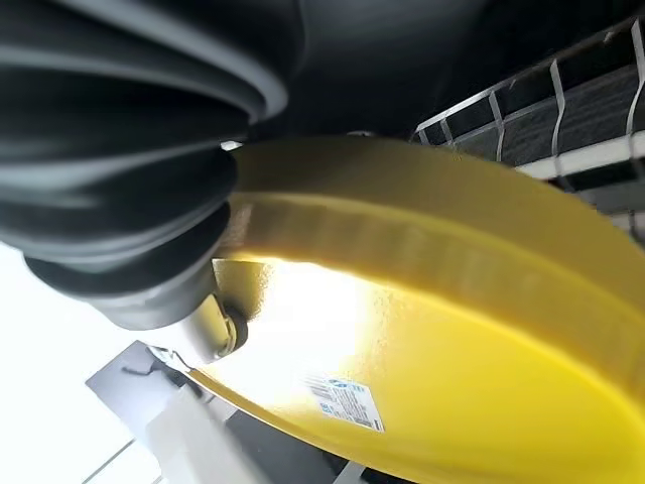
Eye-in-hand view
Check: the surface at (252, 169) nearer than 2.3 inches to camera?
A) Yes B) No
B) No
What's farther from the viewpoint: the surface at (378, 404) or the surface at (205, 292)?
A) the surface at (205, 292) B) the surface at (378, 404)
B) the surface at (378, 404)
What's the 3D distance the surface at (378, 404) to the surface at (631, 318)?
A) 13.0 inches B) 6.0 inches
B) 6.0 inches
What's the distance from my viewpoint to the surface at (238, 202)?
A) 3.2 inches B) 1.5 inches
A) 3.2 inches
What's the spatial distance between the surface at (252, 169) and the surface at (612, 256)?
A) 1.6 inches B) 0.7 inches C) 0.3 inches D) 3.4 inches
D) 3.4 inches
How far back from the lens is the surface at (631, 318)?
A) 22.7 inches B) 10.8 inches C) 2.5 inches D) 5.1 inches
C) 2.5 inches
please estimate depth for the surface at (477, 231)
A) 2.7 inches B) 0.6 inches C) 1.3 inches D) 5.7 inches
A) 2.7 inches
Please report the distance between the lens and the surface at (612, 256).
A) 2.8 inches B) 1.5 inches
A) 2.8 inches
